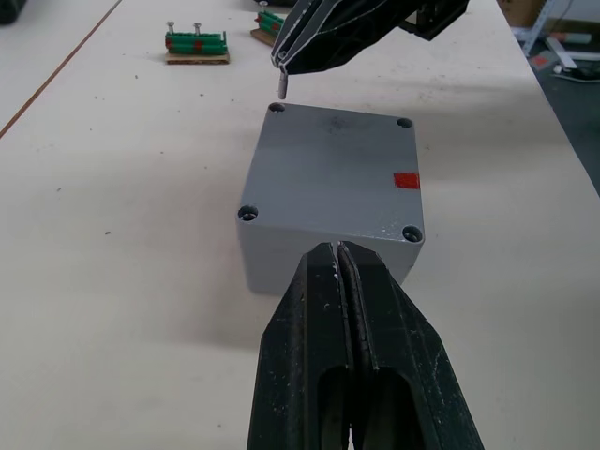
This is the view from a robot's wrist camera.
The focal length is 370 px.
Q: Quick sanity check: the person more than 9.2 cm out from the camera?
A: There isn't a person in this view.
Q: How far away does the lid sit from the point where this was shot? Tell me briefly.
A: The estimated depth of the lid from the camera is 15.3 cm.
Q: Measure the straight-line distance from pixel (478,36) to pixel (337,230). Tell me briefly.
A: The distance separating pixel (478,36) and pixel (337,230) is roughly 31.9 cm.
